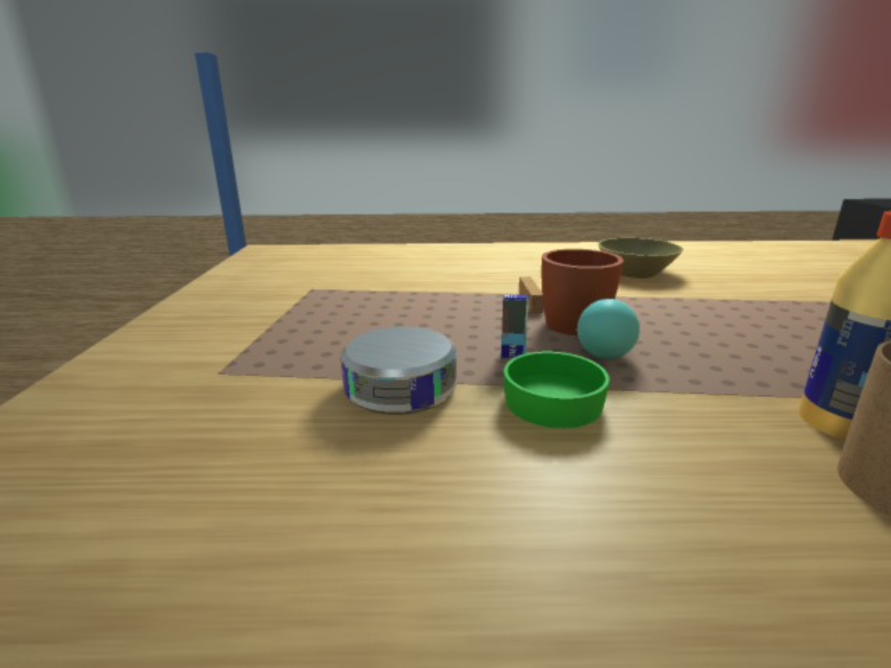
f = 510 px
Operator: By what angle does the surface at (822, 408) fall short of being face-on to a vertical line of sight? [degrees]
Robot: 89
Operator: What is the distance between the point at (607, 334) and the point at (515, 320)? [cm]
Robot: 7
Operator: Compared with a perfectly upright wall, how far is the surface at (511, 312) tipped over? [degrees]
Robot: 0
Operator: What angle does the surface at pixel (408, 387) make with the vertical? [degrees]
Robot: 0
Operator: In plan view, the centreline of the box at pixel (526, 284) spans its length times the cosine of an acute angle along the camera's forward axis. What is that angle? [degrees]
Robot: 3
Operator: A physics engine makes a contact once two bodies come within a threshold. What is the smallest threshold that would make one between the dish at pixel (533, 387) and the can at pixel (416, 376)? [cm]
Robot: 4
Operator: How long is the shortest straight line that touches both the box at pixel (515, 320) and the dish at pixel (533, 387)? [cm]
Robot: 4
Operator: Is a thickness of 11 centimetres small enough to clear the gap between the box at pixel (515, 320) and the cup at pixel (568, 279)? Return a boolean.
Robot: false
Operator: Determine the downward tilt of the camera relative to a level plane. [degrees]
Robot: 23
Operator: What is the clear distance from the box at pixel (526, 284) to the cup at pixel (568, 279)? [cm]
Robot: 1
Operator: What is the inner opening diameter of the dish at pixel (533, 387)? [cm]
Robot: 7
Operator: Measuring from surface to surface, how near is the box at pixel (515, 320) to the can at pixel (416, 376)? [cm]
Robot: 5
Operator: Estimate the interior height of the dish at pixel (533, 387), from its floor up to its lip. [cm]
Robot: 2
